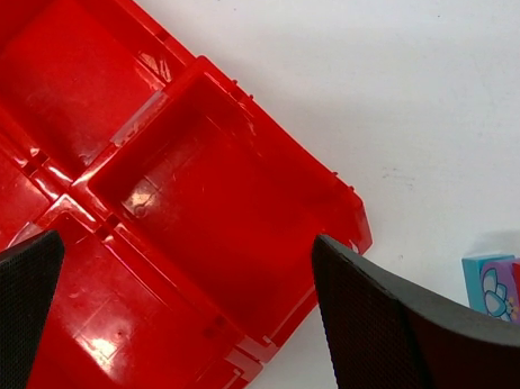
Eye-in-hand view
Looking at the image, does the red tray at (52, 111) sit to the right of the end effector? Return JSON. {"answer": false}
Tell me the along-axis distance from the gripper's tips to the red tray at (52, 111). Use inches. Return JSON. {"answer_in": 7.6}
